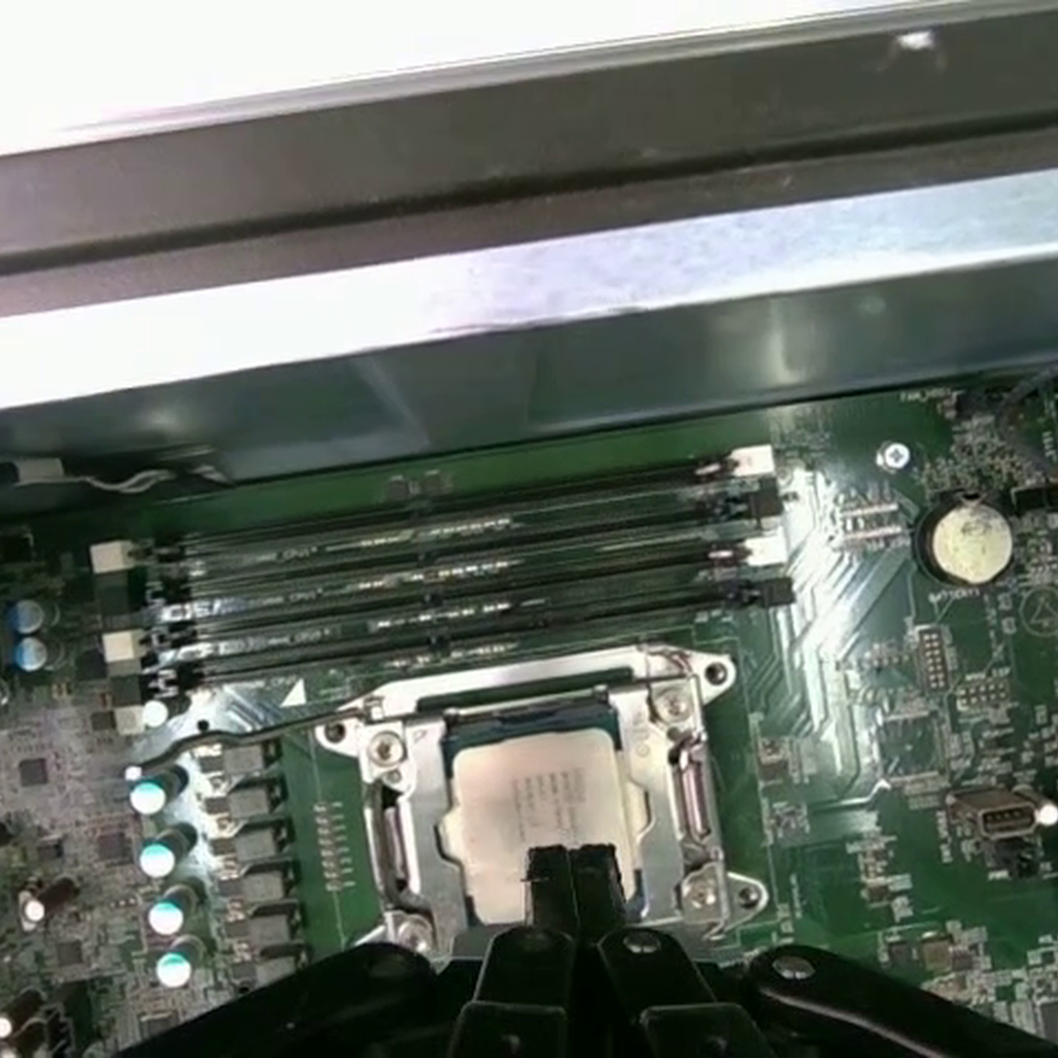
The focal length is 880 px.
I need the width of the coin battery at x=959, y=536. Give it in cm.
around 2.3 cm

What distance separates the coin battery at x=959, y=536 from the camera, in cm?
around 21.3 cm

